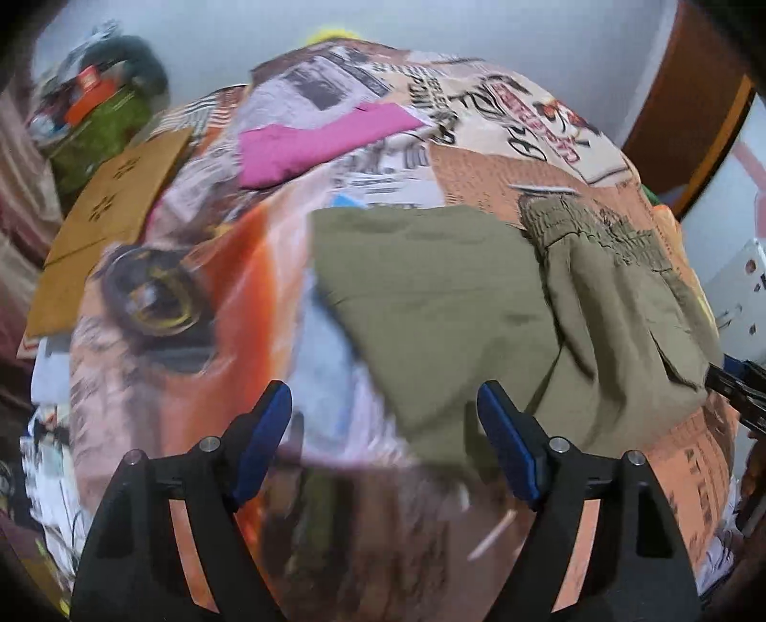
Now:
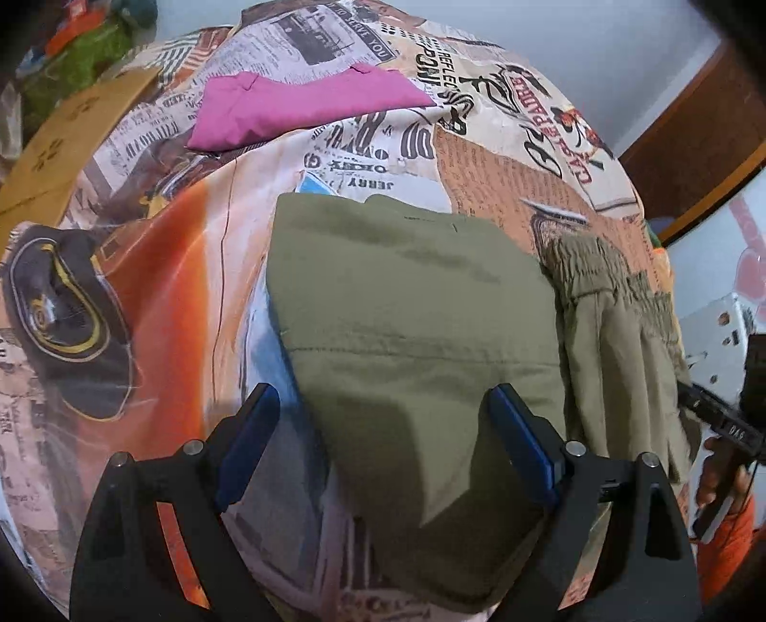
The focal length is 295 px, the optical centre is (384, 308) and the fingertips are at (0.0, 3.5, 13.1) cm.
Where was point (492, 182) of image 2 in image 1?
[482, 175]
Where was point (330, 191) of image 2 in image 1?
[354, 200]
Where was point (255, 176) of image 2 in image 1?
[296, 200]
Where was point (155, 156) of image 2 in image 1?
[216, 195]
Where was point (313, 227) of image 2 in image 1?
[338, 229]
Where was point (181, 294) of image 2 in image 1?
[252, 284]
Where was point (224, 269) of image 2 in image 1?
[283, 264]
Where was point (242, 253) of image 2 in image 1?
[295, 252]
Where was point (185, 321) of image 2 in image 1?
[256, 300]
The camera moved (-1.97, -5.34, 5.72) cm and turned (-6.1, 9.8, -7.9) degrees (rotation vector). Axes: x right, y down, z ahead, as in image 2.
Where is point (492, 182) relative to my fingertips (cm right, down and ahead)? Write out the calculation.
Match in image 1: (482, 175)
Lens distortion: too large to triangulate
Depth ≈ 26.2 cm
Right of the camera ≈ 10.9 cm
Down from the camera ≈ -12.7 cm
Offset = (right, down, depth) - fingertips = (10.9, -12.7, 26.2) - (0.0, 3.5, 13.1) = (10.9, -16.2, 13.1) cm
Between the fingers? no
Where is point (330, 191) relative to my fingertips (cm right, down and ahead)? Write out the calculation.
Match in image 1: (354, 200)
Lens distortion: small
With the camera's turn undone = (354, 200) rotated by (6.1, -9.8, 7.9) degrees = (318, 152)
Shift in y = 152 - 191 = -39 px
Pixels from centre = 152 - 308 = -156 px
Depth = (focal length × move down - pixels from centre × move ahead) / shift = (295 × (-5.34) - (-156) × 5.72) / (-39) = (-1575.3 - (-892.32)) / (-39) = -682.98 / (-39) = 17.5 cm
Right of the camera ≈ -3.5 cm
Down from the camera ≈ -7.5 cm
Offset = (right, down, depth) - fingertips = (-3.5, -7.5, 17.5) - (0.0, 3.5, 13.1) = (-3.5, -11.0, 4.4) cm
Between the fingers? no
